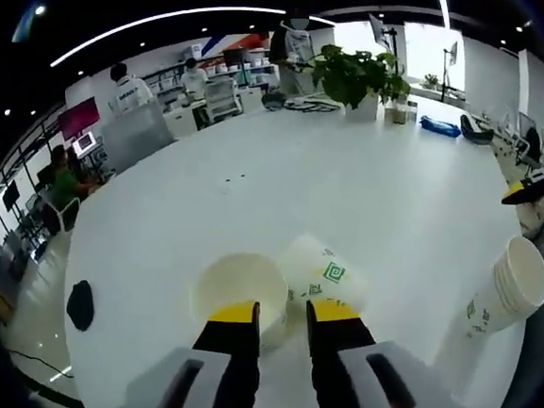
<question>Q: distance between the surface at (287,333) and the surface at (196,204)?
A) 0.14m B) 0.29m</question>
<answer>B</answer>
<question>What's the range from the camera to the surface at (196,204)?
A) 0.61m B) 0.99m C) 0.37m</question>
<answer>C</answer>
<question>Please tell me whether the surface at (260,280) or the surface at (430,221) is farther from the camera.
A) the surface at (260,280) B) the surface at (430,221)</question>
<answer>B</answer>
